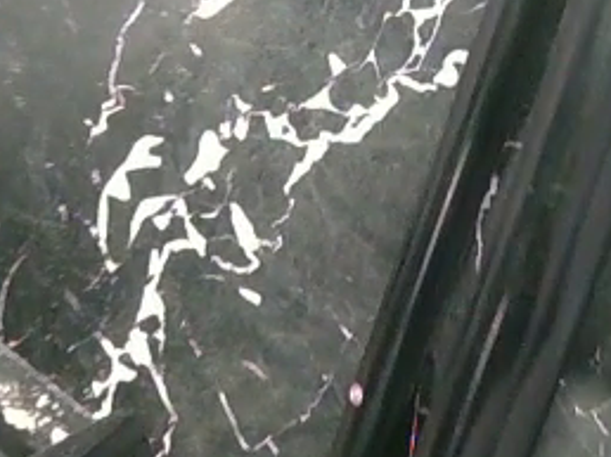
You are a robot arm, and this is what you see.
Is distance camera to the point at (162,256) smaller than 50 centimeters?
Yep.

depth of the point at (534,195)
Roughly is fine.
Approximately 0.16 meters.

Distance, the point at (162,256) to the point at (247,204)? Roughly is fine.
Approximately 0.03 meters.

